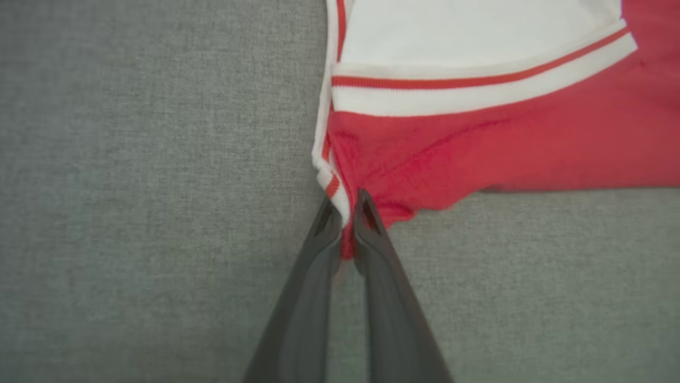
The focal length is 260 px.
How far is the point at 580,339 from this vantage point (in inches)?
4.46

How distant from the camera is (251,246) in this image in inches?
3.85

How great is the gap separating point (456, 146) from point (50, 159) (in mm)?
163

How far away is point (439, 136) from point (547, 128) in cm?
5.6

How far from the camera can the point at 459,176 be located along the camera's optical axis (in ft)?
0.362

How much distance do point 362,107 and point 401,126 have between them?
19mm

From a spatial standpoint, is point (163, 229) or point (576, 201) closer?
point (163, 229)

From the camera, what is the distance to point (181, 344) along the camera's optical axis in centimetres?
9.2

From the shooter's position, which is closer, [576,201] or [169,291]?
[169,291]

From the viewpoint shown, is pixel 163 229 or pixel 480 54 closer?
pixel 163 229

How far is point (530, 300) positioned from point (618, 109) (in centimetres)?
10.8

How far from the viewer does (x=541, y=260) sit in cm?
11.2

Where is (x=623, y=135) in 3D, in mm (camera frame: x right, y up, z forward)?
(141, 24, 122)

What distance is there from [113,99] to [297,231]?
8.9 centimetres

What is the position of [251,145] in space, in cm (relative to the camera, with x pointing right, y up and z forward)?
(-3.5, 1.5, 10.2)

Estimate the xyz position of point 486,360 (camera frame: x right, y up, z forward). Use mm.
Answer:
(62, -76, 107)

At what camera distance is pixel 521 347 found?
10.9 cm

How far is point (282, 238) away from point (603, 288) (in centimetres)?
15.0

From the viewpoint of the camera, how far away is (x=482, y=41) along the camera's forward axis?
12.4cm

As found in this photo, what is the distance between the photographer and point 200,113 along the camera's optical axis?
10.2cm

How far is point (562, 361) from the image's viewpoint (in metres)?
0.112
